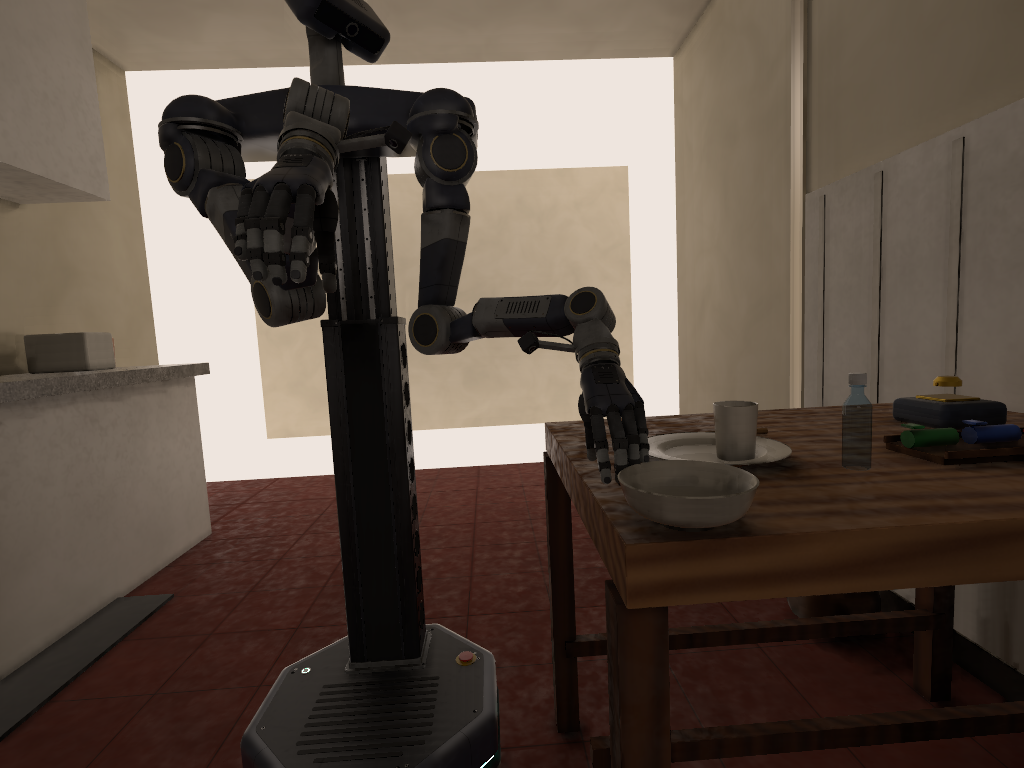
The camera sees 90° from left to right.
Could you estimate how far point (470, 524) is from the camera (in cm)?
269.7

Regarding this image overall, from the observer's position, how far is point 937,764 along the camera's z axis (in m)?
1.125

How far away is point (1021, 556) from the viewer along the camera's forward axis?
21.42 inches

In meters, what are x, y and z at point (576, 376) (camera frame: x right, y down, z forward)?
(0.705, -0.082, 5.575)

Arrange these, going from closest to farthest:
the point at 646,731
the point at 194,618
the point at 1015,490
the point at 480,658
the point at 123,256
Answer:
1. the point at 646,731
2. the point at 1015,490
3. the point at 480,658
4. the point at 194,618
5. the point at 123,256

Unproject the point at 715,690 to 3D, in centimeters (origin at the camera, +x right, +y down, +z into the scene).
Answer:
(55.3, 83.3, 138.6)

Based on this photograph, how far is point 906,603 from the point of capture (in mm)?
1608

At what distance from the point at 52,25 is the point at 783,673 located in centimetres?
357.6

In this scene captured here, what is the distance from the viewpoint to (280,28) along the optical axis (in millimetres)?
2765

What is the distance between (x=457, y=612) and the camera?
184.2 cm

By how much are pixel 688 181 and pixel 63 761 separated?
3.601 metres

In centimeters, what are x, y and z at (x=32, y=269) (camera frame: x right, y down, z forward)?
(-225.8, -53.9, 240.0)

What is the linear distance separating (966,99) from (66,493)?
3052mm

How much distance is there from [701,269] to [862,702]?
2266 millimetres

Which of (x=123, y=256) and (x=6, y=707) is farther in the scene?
(x=123, y=256)

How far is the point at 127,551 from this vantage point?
211.9 cm

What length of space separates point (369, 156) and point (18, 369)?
7.704 ft

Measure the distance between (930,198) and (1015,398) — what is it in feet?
1.849

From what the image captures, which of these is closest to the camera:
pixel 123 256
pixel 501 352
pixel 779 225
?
pixel 779 225

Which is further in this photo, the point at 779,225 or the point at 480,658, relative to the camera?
the point at 779,225

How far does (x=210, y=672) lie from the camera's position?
1.569 metres

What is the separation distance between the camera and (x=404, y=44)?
2972mm

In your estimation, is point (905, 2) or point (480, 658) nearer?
point (480, 658)
